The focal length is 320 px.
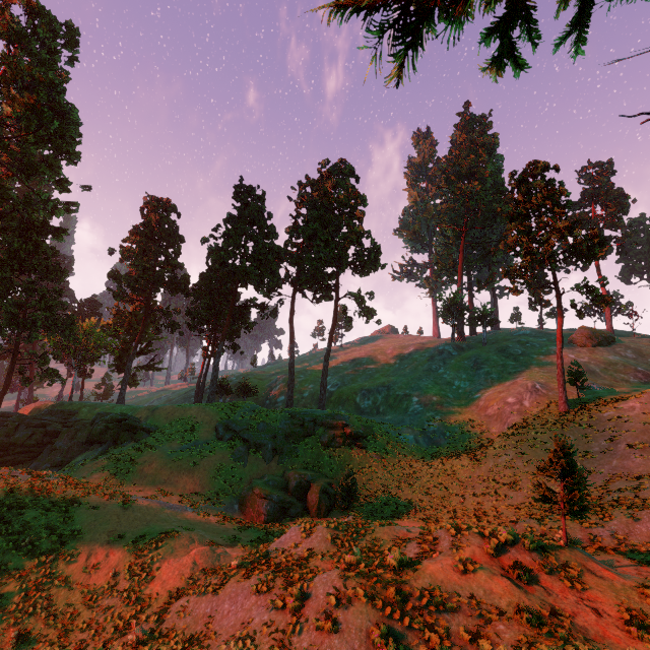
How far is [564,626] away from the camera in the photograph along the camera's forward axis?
26.2 ft

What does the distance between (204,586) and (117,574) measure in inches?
218

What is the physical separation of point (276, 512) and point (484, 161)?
64.0m

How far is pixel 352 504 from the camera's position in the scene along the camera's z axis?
79.6 ft

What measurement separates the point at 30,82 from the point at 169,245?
21.3 m

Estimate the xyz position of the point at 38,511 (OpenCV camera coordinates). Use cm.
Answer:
(-1665, 1081, 1886)

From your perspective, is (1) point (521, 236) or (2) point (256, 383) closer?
(1) point (521, 236)

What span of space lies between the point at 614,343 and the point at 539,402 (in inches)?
1054

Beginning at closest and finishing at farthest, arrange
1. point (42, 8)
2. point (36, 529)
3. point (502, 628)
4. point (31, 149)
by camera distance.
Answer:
point (502, 628) → point (36, 529) → point (31, 149) → point (42, 8)

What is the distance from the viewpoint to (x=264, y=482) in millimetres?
26594

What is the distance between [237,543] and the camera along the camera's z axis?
19.9 meters

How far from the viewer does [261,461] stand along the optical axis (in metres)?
30.1

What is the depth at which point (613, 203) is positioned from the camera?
60.0 m

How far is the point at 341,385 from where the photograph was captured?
5019cm

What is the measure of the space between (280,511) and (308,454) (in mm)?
6351

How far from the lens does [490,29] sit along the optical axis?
11273mm

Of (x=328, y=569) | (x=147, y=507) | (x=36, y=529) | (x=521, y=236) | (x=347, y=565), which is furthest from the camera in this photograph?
(x=521, y=236)

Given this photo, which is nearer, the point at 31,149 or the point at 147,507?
the point at 147,507

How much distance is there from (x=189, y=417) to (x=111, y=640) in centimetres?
2170

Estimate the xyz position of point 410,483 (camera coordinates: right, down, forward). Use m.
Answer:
(7.21, 13.35, 27.30)

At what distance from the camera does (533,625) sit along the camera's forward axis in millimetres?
7902

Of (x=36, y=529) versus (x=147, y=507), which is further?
(x=147, y=507)

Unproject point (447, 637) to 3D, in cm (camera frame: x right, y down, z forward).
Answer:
(311, 794, 827)
